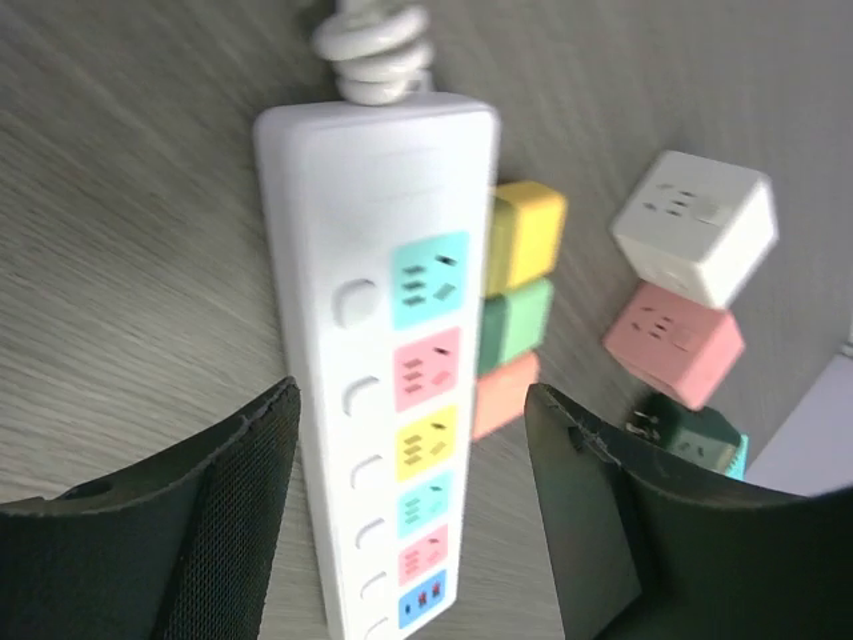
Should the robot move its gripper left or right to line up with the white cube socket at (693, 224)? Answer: Right.
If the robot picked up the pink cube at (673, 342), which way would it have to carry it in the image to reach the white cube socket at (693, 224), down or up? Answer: Up.
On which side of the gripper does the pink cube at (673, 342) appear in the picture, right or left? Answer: Right.
